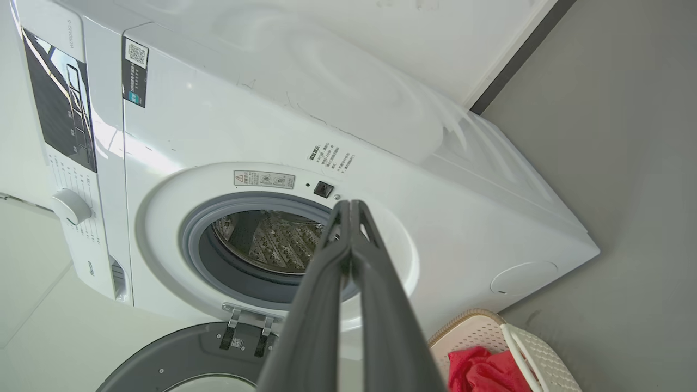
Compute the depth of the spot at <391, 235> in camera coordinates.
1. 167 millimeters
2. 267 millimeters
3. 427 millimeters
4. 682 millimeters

3

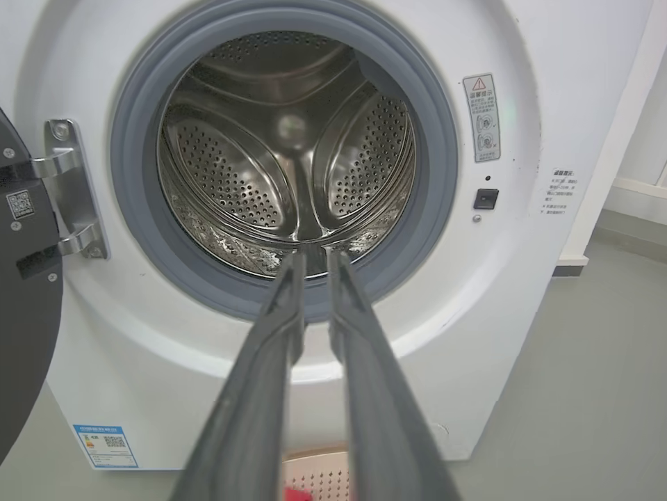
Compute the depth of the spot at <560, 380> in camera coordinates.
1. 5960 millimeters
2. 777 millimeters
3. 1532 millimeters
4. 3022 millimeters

2

